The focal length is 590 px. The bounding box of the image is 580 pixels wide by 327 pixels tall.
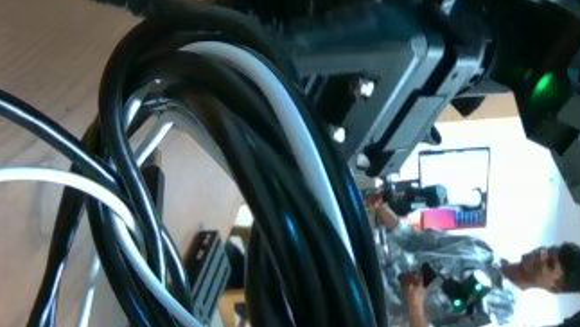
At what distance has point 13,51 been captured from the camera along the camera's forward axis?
40.4 cm

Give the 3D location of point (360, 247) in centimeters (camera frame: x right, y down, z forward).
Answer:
(1.0, 1.1, 7.9)

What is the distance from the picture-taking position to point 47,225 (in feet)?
1.401

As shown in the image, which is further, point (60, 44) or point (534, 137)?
point (60, 44)

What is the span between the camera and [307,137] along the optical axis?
0.082m

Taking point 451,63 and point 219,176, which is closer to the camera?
point 451,63

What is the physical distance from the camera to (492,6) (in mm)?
250

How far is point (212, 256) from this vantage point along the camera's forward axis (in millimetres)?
660

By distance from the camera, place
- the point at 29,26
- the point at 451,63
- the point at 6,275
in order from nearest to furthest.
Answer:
the point at 451,63, the point at 6,275, the point at 29,26

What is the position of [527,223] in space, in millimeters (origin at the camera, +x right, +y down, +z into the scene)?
(1380, 352, 3243)

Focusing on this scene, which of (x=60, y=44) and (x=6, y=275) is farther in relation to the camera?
(x=60, y=44)

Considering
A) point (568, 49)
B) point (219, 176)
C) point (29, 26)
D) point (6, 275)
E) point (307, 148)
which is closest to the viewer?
point (307, 148)

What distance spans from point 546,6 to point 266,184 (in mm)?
209

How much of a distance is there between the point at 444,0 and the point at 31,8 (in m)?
0.324

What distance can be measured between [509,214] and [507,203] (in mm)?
78

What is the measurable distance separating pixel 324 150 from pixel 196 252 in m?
0.593

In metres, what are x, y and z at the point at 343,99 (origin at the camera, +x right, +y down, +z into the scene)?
(0.018, -0.020, 0.187)

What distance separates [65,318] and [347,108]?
33.2cm

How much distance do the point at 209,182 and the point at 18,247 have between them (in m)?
0.326

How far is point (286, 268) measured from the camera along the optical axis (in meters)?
0.077

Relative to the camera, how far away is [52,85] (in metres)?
0.441

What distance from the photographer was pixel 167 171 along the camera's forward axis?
608mm

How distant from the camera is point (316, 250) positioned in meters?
0.077
